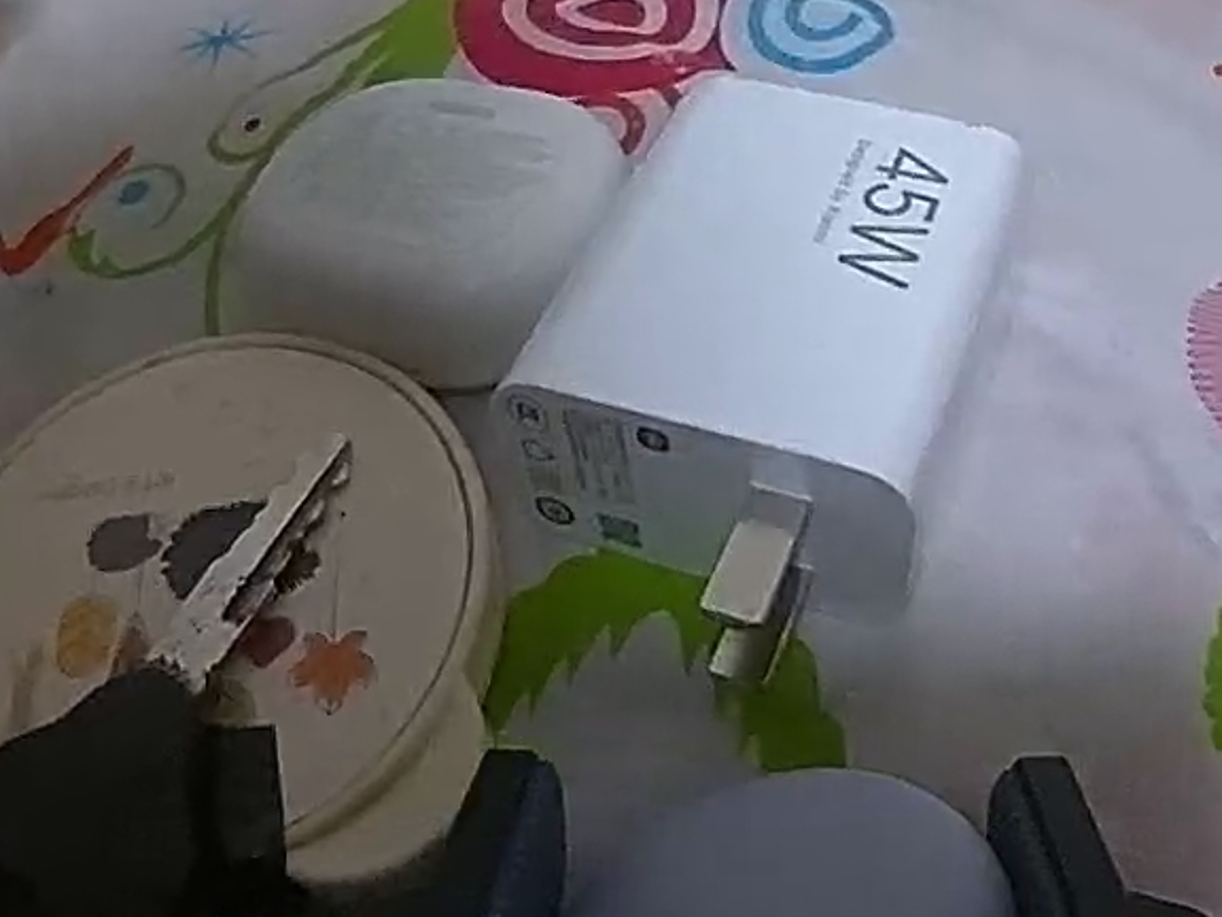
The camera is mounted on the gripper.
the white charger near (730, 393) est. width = 4.3cm
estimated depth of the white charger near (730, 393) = 13.0cm
